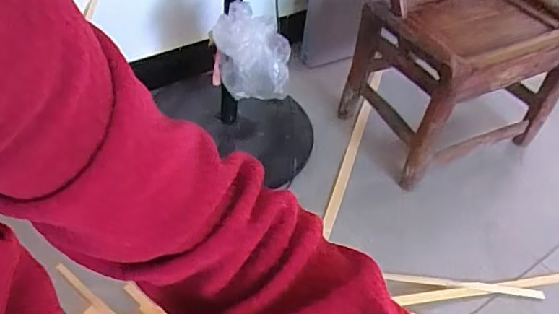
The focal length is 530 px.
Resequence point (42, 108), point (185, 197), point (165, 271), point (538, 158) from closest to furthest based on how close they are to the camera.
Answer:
1. point (42, 108)
2. point (185, 197)
3. point (165, 271)
4. point (538, 158)

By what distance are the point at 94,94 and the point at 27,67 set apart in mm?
32

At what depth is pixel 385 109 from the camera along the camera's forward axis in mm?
1209

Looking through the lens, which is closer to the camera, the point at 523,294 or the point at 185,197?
the point at 185,197

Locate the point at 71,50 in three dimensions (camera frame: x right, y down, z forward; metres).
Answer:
(-0.082, -0.042, 0.203)

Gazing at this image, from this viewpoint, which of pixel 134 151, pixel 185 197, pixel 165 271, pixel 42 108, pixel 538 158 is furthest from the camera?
pixel 538 158

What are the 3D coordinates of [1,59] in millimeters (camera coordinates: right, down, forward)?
(-99, -35, 183)

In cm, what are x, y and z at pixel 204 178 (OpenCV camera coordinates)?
(-3.8, 1.1, 26.7)

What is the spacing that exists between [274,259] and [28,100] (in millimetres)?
150

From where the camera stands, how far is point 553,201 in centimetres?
112.3

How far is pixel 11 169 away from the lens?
21.1 centimetres

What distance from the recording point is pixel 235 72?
963mm

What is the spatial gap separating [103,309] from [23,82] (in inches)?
29.07

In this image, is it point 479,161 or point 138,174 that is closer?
point 138,174

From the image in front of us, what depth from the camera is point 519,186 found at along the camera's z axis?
113.9 centimetres

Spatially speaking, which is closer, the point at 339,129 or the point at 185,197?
the point at 185,197

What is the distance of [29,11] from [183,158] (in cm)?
10.1

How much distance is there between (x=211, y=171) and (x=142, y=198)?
0.046 metres

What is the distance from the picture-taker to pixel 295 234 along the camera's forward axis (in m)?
0.290

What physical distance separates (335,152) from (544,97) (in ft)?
1.494

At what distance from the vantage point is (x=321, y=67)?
145.1cm

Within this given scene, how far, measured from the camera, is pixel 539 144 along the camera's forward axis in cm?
119.3

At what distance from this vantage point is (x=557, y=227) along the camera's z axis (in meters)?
1.087
